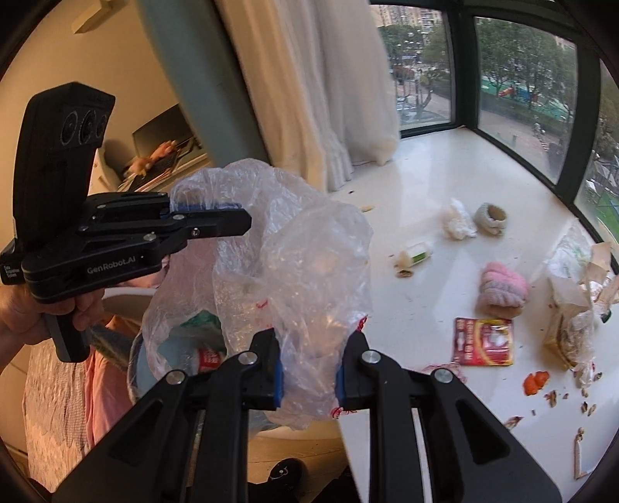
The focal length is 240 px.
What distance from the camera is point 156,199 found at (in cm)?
14.3

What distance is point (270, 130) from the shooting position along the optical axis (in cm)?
54.5

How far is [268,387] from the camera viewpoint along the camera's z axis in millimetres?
69

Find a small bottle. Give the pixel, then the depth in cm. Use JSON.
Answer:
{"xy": [416, 254], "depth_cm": 39.1}

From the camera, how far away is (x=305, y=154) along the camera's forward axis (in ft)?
1.77

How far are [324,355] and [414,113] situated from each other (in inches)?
35.04

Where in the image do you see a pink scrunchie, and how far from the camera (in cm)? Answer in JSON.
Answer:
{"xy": [503, 288], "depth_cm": 28.3}

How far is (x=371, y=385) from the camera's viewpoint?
2.68 inches

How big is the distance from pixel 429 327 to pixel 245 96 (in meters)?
0.64

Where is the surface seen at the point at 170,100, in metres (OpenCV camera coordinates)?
(-0.665, -0.760, 0.819)

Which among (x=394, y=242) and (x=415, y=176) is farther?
(x=415, y=176)

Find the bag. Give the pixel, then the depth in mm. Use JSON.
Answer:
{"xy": [294, 263], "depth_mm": 101}

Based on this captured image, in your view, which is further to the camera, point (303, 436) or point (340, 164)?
point (340, 164)

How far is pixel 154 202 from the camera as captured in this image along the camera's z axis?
0.14 m

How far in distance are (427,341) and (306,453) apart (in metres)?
0.75

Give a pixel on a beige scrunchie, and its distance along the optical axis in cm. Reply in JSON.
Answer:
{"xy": [491, 219], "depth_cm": 38.1}

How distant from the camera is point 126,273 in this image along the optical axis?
0.09 metres

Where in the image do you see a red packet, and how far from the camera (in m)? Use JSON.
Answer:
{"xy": [486, 341], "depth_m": 0.280}

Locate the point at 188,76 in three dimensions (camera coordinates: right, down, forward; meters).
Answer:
(-0.264, -0.400, 0.360)

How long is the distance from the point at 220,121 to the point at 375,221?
1.434 feet

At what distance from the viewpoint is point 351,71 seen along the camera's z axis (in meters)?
0.41

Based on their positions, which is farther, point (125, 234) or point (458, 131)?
point (458, 131)
